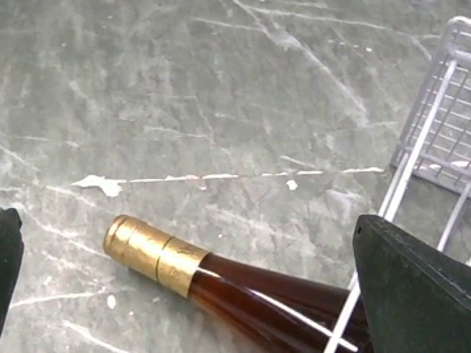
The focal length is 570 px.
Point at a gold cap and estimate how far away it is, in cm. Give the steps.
Position in the image: (140, 245)
Endpoints: (142, 273), (163, 232)
Apparent size = sqrt((163 - 142)^2 + (273 - 232)^2) = 46 px
Real size: about 2.7 cm
Depth = focal length * real size / apparent size = 570 * 2.7 / 46 = 33.5 cm
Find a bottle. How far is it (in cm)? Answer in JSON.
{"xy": [275, 307], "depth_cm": 30.5}
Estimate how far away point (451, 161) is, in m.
0.38
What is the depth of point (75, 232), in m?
0.39
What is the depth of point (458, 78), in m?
0.33
